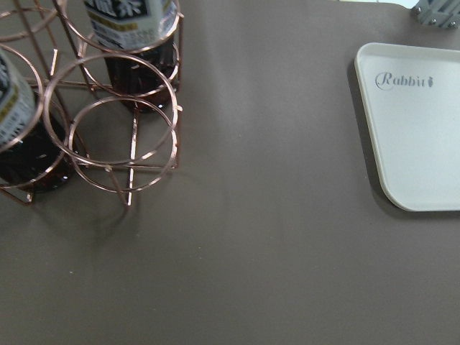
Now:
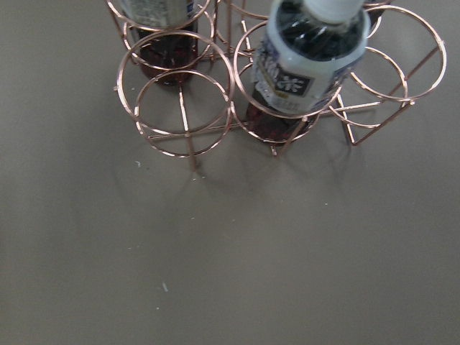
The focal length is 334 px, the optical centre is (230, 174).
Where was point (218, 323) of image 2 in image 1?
out of view
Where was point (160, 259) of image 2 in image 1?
out of view
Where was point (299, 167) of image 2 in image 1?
[55, 222]
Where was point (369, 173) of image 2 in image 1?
[138, 245]
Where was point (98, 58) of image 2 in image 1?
out of view
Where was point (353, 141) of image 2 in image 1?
[129, 205]
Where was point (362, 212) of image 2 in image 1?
[112, 290]
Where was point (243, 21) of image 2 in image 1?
[57, 52]
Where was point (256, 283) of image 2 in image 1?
out of view
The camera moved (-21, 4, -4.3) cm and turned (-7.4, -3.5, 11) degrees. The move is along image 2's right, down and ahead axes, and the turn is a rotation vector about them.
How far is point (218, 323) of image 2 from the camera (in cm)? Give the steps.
Same point in image 1: out of view, so can't triangulate
Depth ≈ 32.4 cm
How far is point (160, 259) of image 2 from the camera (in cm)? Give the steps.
Same point in image 1: out of view, so can't triangulate
Depth ≈ 33.5 cm
